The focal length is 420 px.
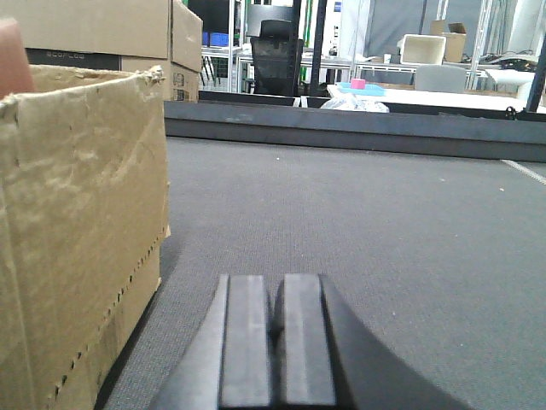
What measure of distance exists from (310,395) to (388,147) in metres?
0.943

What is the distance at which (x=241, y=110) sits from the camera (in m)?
1.025

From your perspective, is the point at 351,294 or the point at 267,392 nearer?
the point at 267,392

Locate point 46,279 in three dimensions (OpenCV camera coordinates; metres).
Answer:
(-0.095, 0.037, 0.179)

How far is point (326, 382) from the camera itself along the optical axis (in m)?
0.076

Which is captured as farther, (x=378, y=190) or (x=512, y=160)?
(x=512, y=160)

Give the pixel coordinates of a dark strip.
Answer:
(73, 59)

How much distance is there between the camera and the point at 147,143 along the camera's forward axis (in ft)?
1.071

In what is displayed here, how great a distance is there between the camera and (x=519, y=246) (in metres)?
0.539

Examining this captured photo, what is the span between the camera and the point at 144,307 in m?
0.387

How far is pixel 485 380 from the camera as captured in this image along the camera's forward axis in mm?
311

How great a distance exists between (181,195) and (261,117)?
0.414 meters

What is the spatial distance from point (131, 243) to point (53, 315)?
15.6 cm

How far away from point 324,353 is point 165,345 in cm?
25.0

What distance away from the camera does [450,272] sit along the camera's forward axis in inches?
18.21

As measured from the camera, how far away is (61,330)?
0.195 metres

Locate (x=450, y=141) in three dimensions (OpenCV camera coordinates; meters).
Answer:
(0.417, -0.116, 0.993)

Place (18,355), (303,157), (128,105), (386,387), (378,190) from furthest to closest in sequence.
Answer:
(303,157), (378,190), (128,105), (18,355), (386,387)
